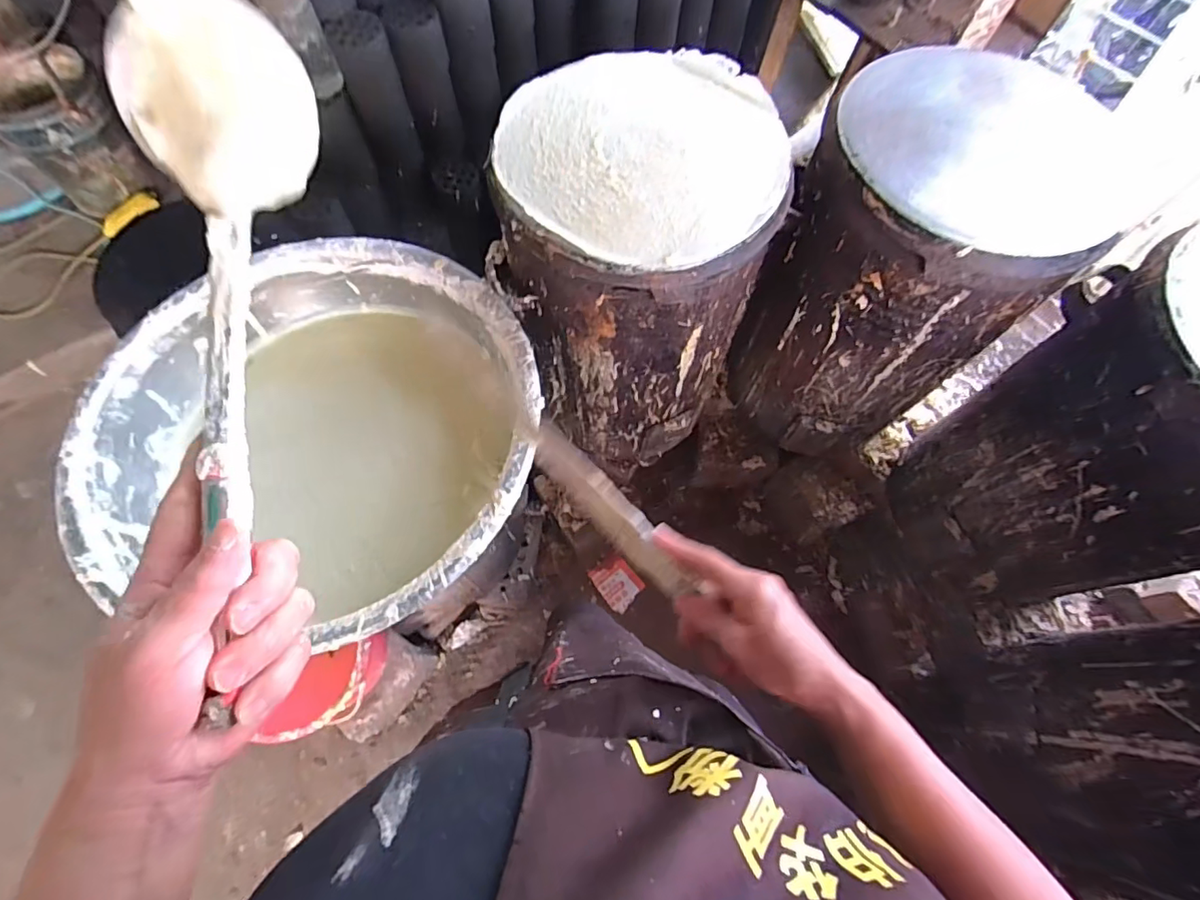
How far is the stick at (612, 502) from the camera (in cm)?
41.8
